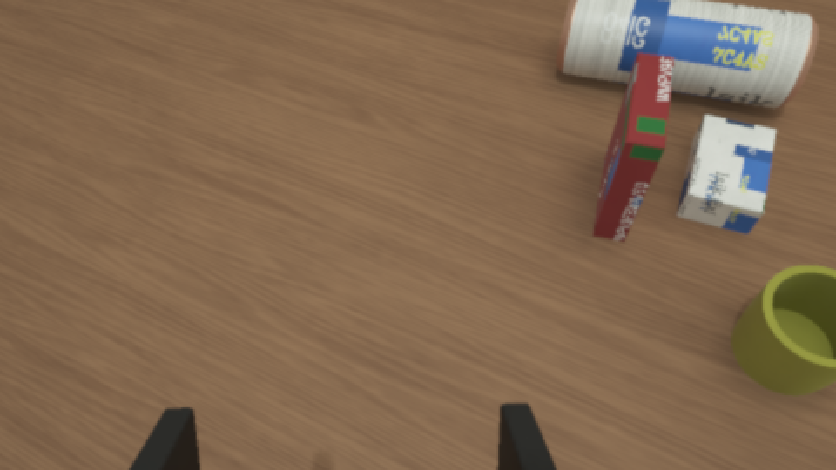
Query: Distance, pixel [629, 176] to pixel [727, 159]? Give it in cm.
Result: 8.2 cm
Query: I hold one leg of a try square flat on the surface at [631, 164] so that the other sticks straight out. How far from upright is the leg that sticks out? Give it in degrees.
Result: 90°
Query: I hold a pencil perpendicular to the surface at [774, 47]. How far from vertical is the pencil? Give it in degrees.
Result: 35°
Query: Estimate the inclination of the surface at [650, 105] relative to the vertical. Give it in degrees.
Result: 90°
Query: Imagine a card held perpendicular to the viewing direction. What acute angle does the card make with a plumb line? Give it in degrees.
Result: 59°
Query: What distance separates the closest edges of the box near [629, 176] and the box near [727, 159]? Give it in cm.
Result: 2.5 cm
